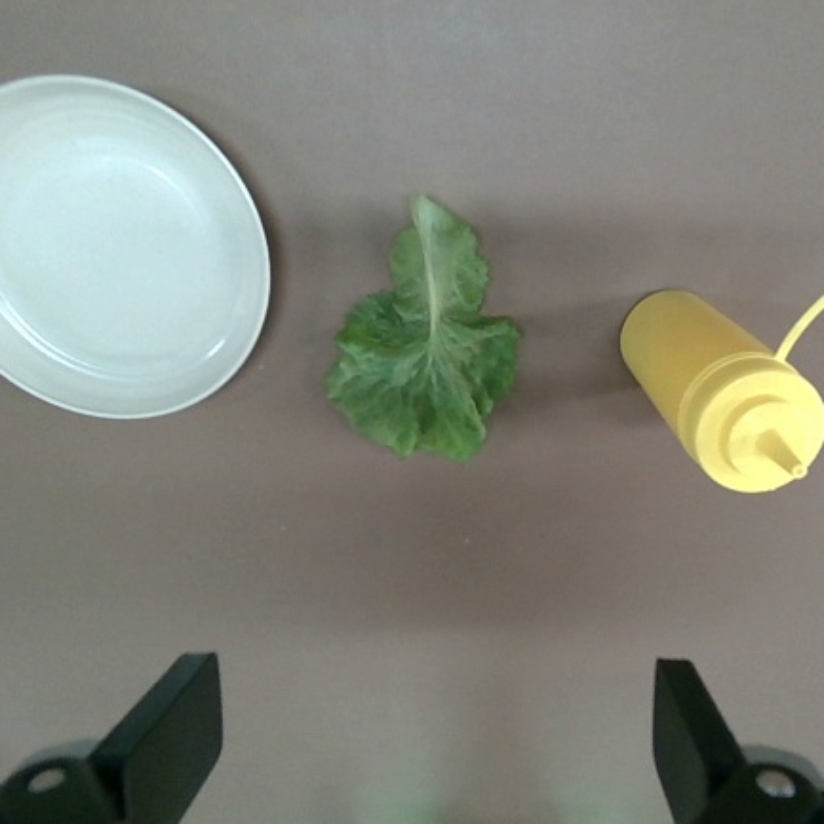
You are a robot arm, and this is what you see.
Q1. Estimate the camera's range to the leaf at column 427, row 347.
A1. In camera coordinates, the leaf at column 427, row 347 has a depth of 18.2 in.

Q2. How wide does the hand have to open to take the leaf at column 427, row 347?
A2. A gripper closing on the leaf at column 427, row 347 needs an opening of about 4.3 in.

